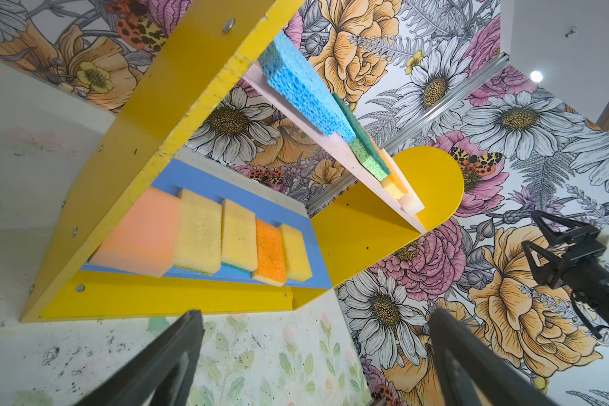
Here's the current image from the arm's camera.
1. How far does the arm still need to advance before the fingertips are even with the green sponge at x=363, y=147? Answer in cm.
20.8 cm more.
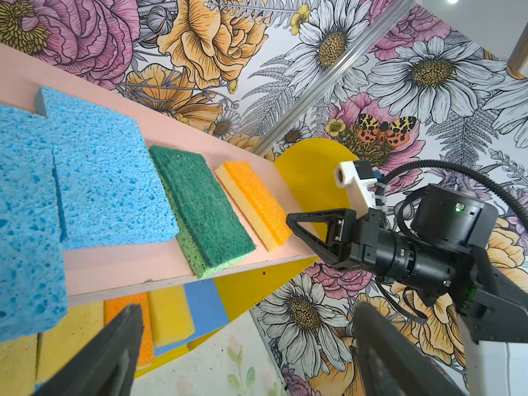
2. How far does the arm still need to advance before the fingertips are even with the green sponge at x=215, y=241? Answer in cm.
10.1 cm more.
